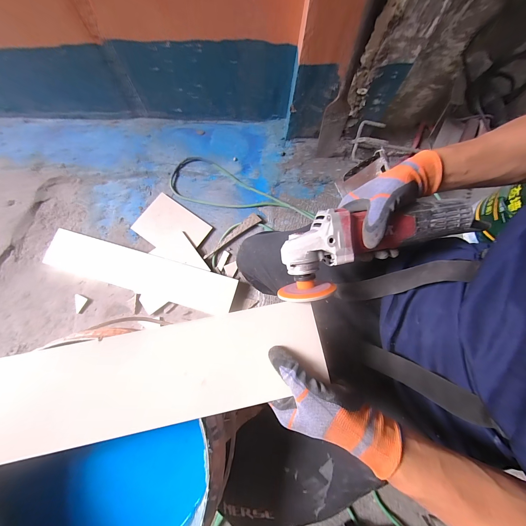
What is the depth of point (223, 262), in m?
0.680
